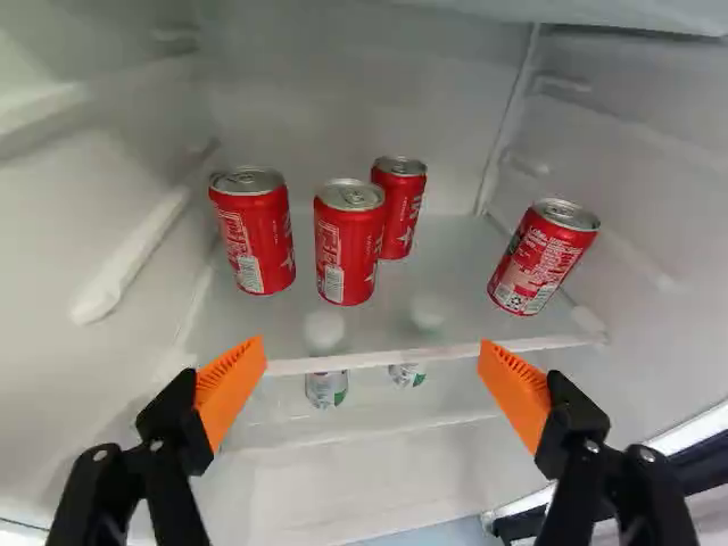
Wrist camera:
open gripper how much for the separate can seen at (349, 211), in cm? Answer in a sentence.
The separate can seen at (349, 211) is approximately 5.3 centimetres in width.
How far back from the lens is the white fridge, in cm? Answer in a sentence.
In this image, the depth of the white fridge is roughly 34.2 centimetres.
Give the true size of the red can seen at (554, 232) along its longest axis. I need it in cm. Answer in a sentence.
Based on the photo, the length of the red can seen at (554, 232) is estimated at 11.1 centimetres.
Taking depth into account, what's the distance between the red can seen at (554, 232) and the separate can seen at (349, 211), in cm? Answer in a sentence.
As the crow flies, the red can seen at (554, 232) to the separate can seen at (349, 211) is 16.2 centimetres.
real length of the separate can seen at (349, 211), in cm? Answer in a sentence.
The span of the separate can seen at (349, 211) along its longest direction is 10.9 centimetres.
